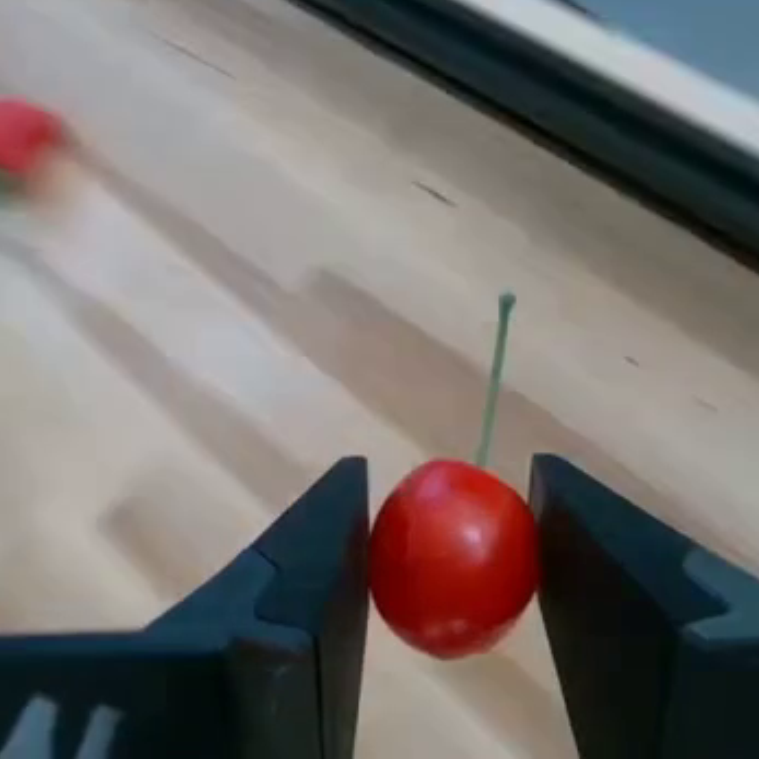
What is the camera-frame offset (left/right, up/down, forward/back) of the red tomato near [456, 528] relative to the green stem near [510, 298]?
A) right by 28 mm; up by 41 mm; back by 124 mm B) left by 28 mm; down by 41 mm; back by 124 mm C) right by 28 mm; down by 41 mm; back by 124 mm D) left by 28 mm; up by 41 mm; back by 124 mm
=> B) left by 28 mm; down by 41 mm; back by 124 mm
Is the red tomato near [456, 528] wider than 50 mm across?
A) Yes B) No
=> B) No
